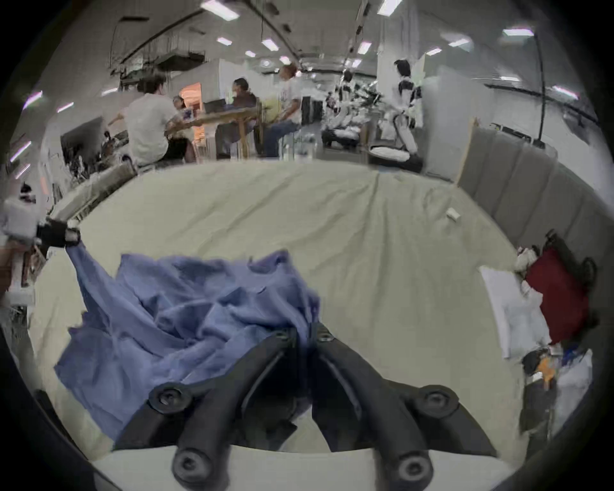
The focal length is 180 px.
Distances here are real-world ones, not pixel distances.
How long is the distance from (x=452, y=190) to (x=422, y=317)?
749 millimetres

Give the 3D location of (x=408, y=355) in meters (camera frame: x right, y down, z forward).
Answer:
(0.136, 0.148, 0.191)

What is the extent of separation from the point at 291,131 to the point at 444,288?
210.0 centimetres

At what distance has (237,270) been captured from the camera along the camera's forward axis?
22.4 centimetres

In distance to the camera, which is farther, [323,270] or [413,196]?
[413,196]

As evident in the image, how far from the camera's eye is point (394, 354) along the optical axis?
0.195 metres

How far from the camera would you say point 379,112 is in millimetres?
2583

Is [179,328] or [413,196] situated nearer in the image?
[179,328]

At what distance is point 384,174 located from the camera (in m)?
0.698

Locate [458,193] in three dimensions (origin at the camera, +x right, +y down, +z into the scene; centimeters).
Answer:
(69.1, -23.6, 61.8)

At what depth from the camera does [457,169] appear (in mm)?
2009

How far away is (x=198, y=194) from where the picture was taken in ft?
1.737

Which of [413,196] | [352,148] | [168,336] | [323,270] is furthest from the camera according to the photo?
[352,148]

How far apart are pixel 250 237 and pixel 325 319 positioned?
0.733 ft

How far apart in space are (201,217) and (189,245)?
0.110 metres

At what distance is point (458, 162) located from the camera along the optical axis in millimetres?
1946

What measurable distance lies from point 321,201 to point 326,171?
25.9 cm

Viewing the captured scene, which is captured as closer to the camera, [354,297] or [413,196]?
[354,297]

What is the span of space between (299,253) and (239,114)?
1.597 meters

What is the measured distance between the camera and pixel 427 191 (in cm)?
59.5

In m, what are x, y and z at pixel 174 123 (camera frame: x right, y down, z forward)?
(-1.279, -1.184, 1.180)

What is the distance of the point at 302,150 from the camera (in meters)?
2.715

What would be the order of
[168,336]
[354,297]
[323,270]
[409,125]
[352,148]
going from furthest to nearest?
[352,148] → [409,125] → [323,270] → [354,297] → [168,336]
